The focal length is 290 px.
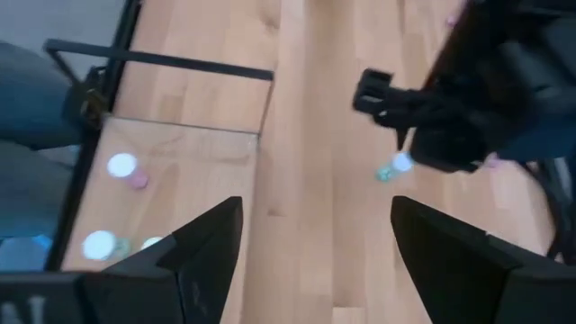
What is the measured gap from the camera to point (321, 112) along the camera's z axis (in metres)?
0.484

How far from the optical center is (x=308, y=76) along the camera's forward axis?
1.647 ft

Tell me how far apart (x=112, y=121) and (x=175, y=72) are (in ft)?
0.443

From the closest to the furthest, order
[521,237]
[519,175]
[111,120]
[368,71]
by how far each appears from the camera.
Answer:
[368,71] < [111,120] < [521,237] < [519,175]

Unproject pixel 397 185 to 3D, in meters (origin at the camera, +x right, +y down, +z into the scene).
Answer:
(0.173, 0.039, 0.465)

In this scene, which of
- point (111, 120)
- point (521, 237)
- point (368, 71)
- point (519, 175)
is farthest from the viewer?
point (519, 175)

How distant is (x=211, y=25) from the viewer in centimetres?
50.3

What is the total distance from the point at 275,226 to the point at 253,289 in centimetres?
8.7

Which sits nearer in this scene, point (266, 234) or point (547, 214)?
point (266, 234)

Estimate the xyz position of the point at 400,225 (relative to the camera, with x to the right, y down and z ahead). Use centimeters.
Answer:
(3.8, 2.2, 9.9)

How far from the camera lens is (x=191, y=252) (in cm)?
6.7

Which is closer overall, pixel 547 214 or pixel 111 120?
pixel 111 120

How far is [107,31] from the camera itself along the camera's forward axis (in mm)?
486

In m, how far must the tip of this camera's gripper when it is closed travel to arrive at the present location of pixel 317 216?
0.326

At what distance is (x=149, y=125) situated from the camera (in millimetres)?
382

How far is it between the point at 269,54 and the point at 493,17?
36.0cm

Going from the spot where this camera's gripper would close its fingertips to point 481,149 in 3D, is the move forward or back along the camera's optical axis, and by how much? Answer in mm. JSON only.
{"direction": "forward", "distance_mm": 128}

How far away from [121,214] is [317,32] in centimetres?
43.4

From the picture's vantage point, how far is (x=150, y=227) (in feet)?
1.127

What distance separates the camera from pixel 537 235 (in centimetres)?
47.9

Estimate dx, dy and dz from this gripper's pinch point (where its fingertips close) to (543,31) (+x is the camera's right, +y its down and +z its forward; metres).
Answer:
(0.146, -0.098, 0.070)

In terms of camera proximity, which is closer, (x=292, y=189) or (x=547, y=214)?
(x=292, y=189)

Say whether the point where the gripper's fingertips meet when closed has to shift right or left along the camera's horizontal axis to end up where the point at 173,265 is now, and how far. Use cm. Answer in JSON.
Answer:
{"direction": "left", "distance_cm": 3.4}

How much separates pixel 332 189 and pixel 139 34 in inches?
15.69

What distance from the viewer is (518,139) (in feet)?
0.614

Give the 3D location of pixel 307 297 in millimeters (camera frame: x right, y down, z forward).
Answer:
(25, 182, 390)

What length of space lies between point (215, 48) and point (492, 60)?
16.13 inches
